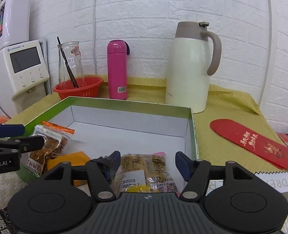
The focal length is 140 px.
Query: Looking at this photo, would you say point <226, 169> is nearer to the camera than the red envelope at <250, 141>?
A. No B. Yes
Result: B. Yes
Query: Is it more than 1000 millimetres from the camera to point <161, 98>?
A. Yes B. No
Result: B. No
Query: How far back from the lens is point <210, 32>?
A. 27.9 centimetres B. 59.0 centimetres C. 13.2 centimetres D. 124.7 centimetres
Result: A. 27.9 centimetres
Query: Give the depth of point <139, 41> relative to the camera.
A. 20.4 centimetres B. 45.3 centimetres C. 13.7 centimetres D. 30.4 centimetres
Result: B. 45.3 centimetres
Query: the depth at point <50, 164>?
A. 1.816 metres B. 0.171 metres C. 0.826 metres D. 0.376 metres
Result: B. 0.171 metres
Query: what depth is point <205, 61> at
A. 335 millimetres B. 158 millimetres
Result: A. 335 millimetres
